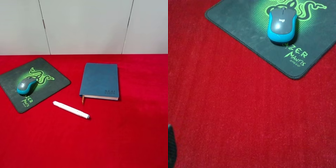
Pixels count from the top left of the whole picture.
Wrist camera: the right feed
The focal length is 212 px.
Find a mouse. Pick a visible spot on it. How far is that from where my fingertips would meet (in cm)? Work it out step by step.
Where the fingertips would meet: pixel (261, 137), depth ≈ 12.4 cm
Mouse: pixel (281, 23), depth ≈ 41.8 cm
Ahead = object depth - fingertip depth = 41.8 - 12.4 = 29.4 cm
Right of the fingertips ≈ 4.8 cm
Down from the fingertips ≈ -15.0 cm
Distance = √(ahead² + right² + down²) = √(29.4² + 4.8² + (-15.0)²) = 33.4 cm
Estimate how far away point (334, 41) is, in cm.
43.6
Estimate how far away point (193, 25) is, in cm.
47.7
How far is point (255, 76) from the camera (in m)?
0.404
